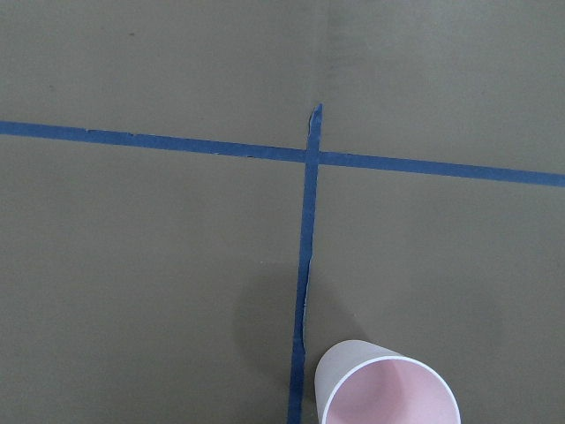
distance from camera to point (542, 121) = 327 mm
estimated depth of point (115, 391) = 287 mm
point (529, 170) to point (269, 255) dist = 215 mm
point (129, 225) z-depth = 297 mm
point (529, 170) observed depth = 323 mm
